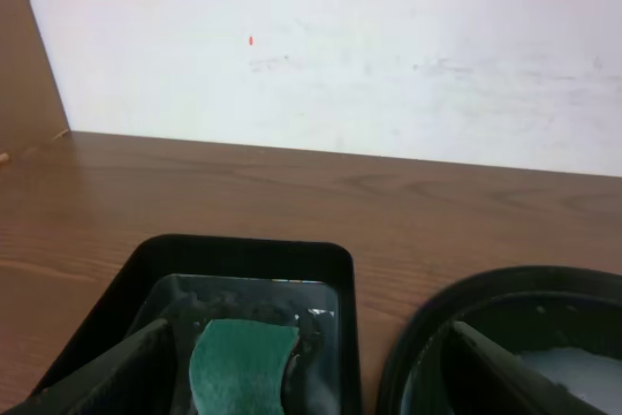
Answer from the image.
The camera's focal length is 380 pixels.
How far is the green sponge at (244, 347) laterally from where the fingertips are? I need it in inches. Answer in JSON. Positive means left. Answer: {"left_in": 1.7}
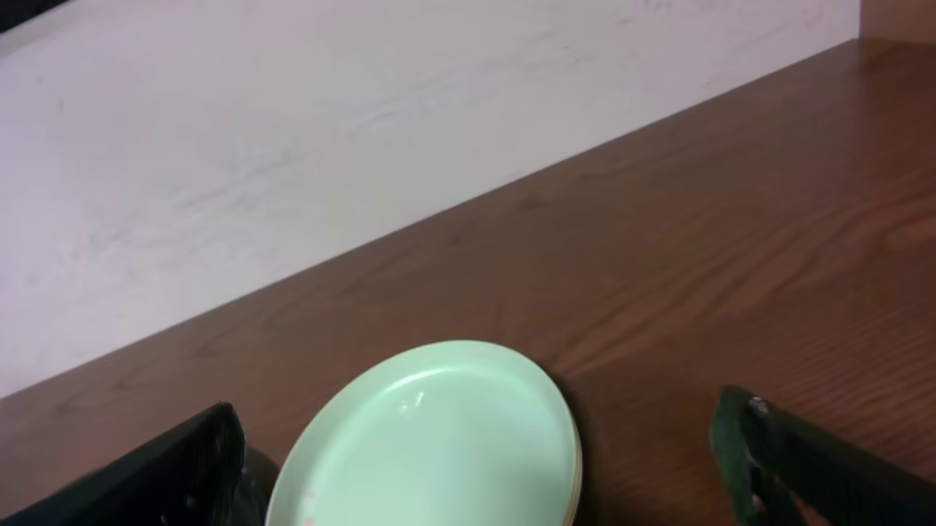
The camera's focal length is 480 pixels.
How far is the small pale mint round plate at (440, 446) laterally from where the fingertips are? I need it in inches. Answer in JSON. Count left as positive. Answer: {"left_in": 0.6}
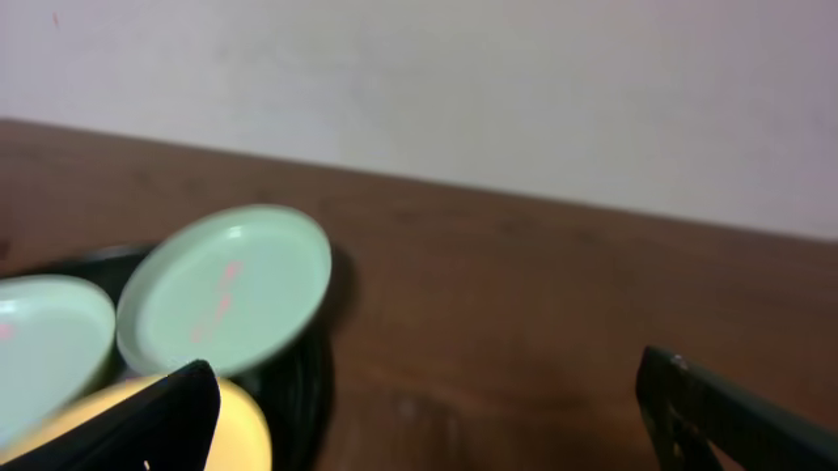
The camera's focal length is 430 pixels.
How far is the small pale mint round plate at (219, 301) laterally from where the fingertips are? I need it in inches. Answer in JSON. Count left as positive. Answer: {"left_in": 6.9}
